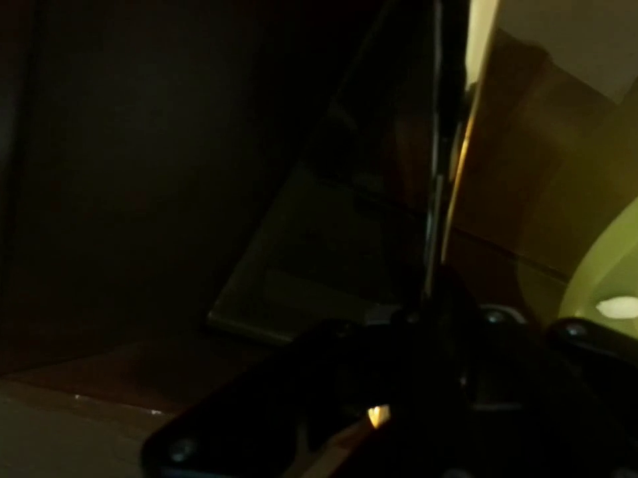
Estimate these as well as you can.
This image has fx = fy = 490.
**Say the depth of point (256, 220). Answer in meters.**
0.147 m

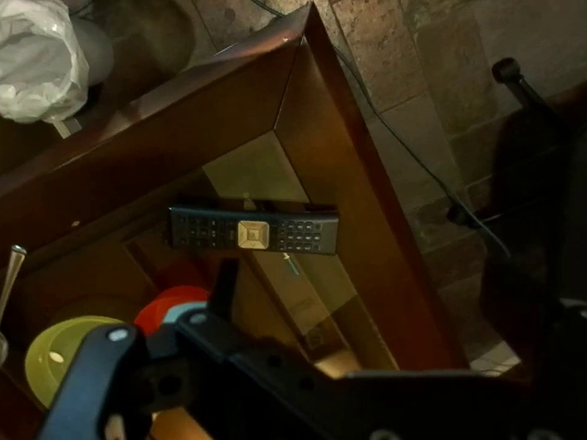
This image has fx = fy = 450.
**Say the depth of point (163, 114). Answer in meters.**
0.455 m

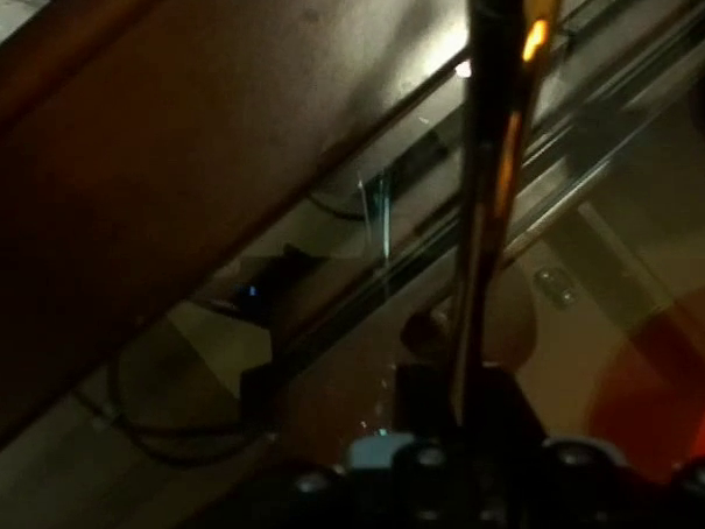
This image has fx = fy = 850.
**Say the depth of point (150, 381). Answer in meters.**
0.314 m

